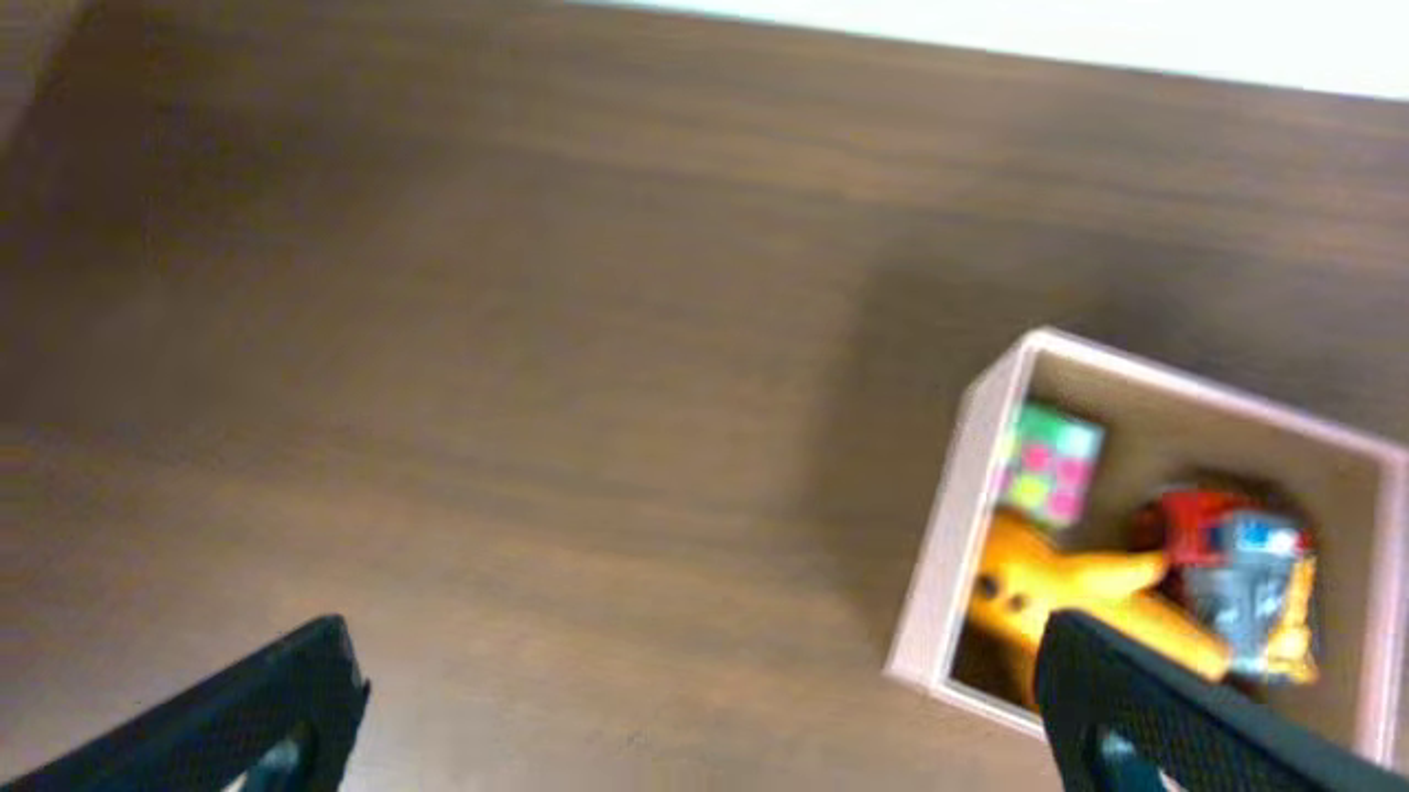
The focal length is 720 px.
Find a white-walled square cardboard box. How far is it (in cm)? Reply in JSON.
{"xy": [1181, 421], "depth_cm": 38.8}
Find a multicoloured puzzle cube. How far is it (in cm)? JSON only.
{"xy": [1053, 441], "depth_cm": 39.2}
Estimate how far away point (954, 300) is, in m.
0.48
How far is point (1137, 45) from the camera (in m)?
0.52
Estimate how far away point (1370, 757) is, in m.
0.32
